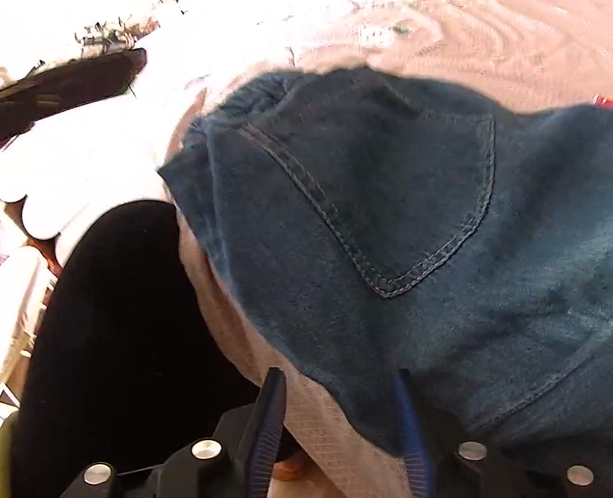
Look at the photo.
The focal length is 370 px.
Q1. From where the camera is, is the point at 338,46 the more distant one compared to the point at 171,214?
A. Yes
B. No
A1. A.

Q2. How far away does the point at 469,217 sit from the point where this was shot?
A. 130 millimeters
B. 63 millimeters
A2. A.

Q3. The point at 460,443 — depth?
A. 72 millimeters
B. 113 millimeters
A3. A.

